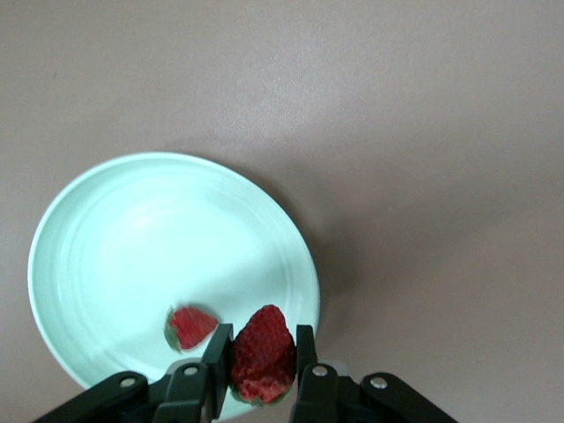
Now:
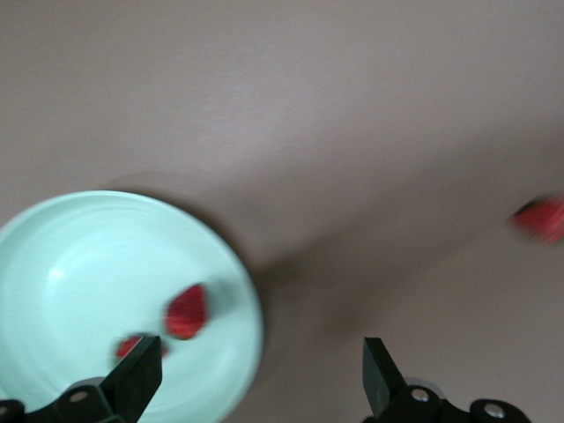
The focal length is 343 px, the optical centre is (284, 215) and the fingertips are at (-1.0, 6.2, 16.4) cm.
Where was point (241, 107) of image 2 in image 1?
[308, 68]
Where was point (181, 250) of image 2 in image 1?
[242, 222]
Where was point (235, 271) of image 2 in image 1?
[298, 251]
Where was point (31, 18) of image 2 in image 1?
out of view
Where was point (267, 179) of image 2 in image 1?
[333, 148]
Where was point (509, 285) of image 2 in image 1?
out of view
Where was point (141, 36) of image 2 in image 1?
out of view
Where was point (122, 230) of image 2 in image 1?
[181, 196]
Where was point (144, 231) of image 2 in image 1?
[204, 198]
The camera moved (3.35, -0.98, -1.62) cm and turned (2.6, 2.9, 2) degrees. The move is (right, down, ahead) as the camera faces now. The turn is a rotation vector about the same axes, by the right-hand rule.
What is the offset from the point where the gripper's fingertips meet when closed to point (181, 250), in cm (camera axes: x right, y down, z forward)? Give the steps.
In image 1: (242, 222)
Lens distortion: small
Without the rotation = (242, 222) rotated by (-2.6, -2.9, -2) degrees = (225, 239)
Parallax in x = 225 - 181 = 44 px
Pixels from centre = 225 - 284 = -59 px
Depth = (focal length * move right - pixels from centre * move ahead) / parallax = (343 * 3.35 - (-59) * (-1.62)) / 44 = (1149.05 - 95.58) / 44 = 1053.47 / 44 = 23.9 cm
Right of the camera = (x - centre x) * depth / focal length = (181 - 284) * 23.9 / 343 = -7.2 cm
Down from the camera = (y - centre y) * depth / focal length = (250 - 215) * 23.9 / 343 = 2.4 cm
Offset = (right, down, depth) - fingertips = (-7.2, 2.4, 23.9) - (-1.0, 6.2, 16.4) = (-6.2, -3.8, 7.5) cm
Between the fingers? no
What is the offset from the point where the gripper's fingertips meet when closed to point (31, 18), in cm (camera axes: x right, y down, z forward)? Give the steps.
In image 1: out of view, so can't triangulate
Depth ~ 22.3 cm
Right of the camera ~ -16.6 cm
Down from the camera ~ -12.9 cm
Offset = (right, down, depth) - fingertips = (-16.6, -12.9, 22.3) - (-1.0, 6.2, 16.4) = (-15.6, -19.1, 5.9) cm
Between the fingers? no
